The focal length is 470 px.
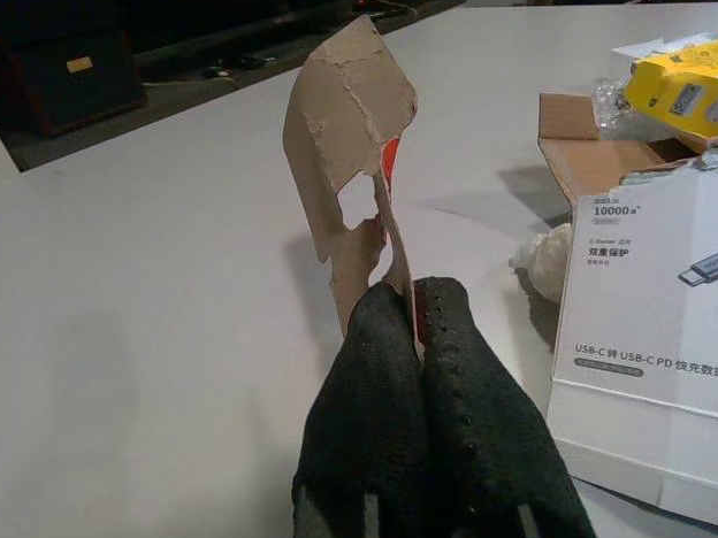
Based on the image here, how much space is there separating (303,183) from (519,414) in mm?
110

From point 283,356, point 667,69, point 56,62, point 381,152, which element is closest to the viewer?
point 381,152

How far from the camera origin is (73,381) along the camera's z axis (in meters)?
0.229

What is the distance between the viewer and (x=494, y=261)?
0.265 m

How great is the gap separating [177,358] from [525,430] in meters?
0.207

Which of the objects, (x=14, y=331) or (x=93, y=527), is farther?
(x=14, y=331)

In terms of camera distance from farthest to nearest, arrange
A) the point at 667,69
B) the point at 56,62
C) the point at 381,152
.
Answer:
the point at 56,62, the point at 667,69, the point at 381,152

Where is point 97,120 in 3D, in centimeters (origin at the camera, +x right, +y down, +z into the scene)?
(-52.0, -29.6, 93.3)

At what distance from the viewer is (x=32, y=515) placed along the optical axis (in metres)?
0.175

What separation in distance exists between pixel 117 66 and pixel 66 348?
0.877 m

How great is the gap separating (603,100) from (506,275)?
0.194 m

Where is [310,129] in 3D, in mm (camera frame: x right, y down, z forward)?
(-14, -42, 140)

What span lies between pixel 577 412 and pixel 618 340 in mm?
28

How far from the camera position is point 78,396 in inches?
8.66

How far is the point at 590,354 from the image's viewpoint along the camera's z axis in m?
0.158

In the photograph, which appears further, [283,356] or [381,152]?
[283,356]

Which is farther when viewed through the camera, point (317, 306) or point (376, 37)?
point (317, 306)

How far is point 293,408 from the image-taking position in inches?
7.91

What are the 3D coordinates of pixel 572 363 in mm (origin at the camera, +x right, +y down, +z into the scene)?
(75, 33, 162)

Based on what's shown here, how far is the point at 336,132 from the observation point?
0.435 feet

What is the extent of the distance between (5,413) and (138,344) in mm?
62

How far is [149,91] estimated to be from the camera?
3.511ft

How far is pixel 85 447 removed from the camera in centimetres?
19.6
